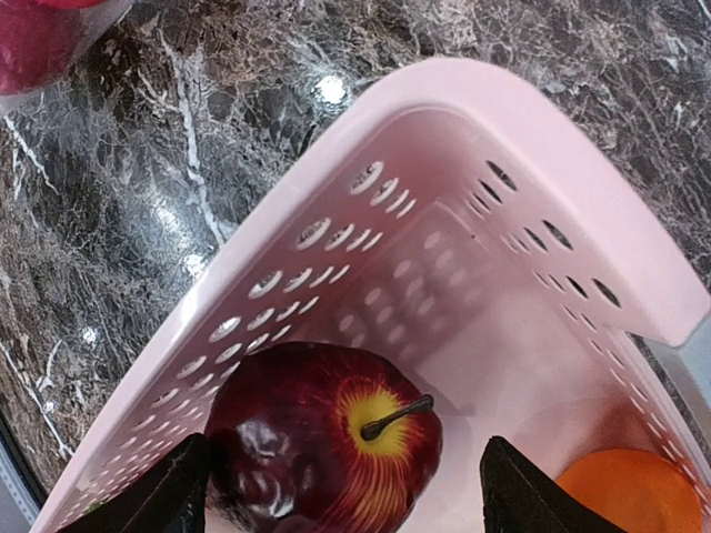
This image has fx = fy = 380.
Need depth of pixel column 108, row 284 from the camera. Use centimetres. Roughly is fine. Just the number.
18

Checking: how far is pixel column 644, row 133 from my camera right now? Use centimetres. Roughly is fine. Just the number.
11

Pixel column 369, row 463 is how far from the camera? Use centimetres. Roughly is fine. Just the number.
9

How much distance separates the camera from pixel column 401, row 363? Use centimetres. Roughly is fine. Just the number.
14

